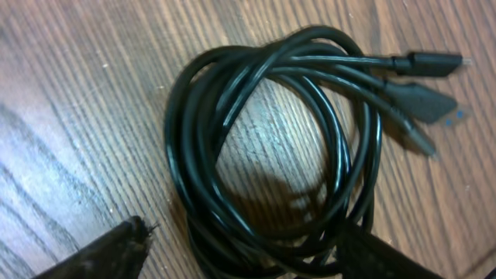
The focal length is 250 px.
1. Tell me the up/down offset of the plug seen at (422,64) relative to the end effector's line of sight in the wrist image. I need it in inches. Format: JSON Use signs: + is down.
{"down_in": -2.2}
